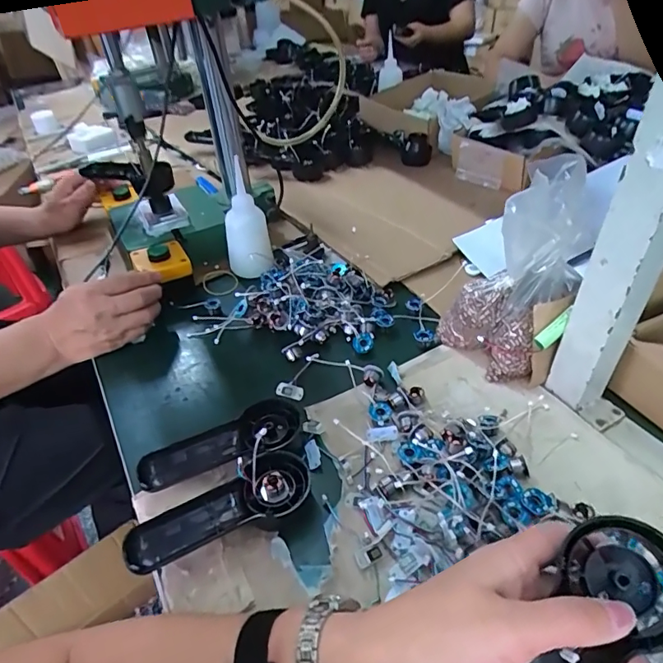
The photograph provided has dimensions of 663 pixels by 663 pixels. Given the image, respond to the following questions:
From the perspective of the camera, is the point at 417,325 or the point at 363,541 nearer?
the point at 363,541

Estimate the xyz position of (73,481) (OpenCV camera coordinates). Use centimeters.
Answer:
(-38.4, 22.3, 71.8)

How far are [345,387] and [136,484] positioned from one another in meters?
0.224

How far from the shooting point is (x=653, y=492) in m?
0.411

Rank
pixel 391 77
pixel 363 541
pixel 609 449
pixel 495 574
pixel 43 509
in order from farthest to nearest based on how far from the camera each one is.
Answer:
pixel 391 77
pixel 43 509
pixel 609 449
pixel 363 541
pixel 495 574

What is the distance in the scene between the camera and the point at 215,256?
2.409ft

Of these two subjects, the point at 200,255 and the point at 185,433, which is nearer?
the point at 185,433

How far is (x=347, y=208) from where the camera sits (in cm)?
92.8

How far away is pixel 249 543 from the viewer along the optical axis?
0.398 metres

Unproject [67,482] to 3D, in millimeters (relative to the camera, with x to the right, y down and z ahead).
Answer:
(-391, 223, 713)

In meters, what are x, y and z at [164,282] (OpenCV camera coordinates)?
(-0.223, -0.065, 0.642)

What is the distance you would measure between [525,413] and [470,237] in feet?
1.076

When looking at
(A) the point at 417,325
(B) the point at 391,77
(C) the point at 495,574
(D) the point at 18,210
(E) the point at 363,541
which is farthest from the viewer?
(B) the point at 391,77

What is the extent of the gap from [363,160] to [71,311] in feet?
2.169

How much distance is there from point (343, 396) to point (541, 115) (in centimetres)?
68.3

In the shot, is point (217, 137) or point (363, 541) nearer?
point (363, 541)

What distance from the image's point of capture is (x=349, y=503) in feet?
1.365

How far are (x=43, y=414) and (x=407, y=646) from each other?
730mm

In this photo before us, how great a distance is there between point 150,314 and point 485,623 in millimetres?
505

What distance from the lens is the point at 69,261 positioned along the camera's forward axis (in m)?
0.785

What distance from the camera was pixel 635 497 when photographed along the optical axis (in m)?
0.409

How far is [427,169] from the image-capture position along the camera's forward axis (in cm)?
99.0

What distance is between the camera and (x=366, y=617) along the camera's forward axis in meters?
0.258
